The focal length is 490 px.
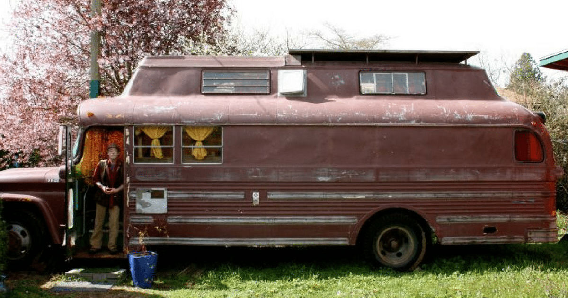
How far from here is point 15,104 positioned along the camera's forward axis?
1362 cm

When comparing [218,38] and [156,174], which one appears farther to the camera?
[218,38]

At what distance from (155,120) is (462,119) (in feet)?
14.8

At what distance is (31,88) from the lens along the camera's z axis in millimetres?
13523

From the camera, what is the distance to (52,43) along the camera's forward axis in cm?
1339

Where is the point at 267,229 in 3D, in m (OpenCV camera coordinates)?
(-0.25, 1.18, 7.18)

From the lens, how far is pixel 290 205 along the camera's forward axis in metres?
7.20

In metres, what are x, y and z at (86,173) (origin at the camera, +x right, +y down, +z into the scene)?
(-3.10, 0.39, 7.71)

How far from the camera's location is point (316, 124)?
721cm

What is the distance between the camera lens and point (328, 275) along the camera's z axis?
7215 millimetres

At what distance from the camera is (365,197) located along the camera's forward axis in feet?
23.7

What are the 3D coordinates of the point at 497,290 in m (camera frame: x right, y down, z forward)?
(2.78, 1.84, 6.36)

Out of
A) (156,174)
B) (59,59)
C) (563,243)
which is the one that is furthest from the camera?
(59,59)

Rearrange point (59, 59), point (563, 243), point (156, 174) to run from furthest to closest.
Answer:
point (59, 59) → point (563, 243) → point (156, 174)

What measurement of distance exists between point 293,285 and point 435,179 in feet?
8.59

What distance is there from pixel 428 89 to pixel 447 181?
1.46 m

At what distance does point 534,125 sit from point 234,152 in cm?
449

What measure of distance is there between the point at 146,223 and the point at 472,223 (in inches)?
189

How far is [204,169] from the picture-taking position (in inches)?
282

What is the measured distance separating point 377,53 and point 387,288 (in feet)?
11.5

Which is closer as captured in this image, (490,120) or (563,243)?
(490,120)

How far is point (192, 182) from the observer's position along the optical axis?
7.18 m

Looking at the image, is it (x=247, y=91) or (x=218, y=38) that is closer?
(x=247, y=91)
